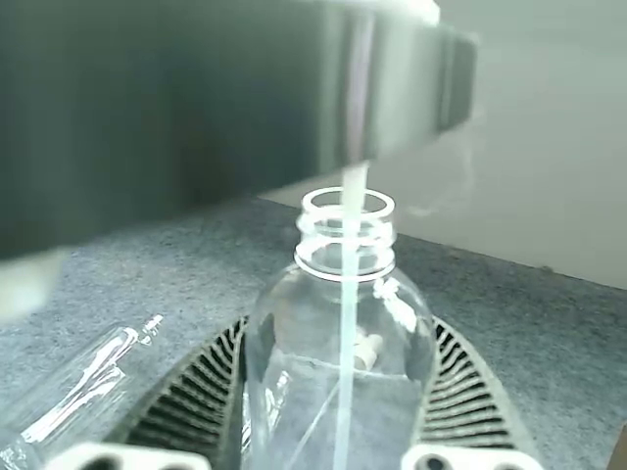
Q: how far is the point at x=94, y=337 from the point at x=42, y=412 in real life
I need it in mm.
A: 71 millimetres
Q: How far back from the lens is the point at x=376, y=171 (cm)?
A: 49.3 centimetres
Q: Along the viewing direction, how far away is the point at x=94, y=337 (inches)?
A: 12.8 inches
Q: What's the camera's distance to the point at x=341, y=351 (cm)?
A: 10.2 centimetres
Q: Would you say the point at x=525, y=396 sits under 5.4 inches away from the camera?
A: No
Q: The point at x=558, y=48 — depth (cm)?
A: 36.8 centimetres
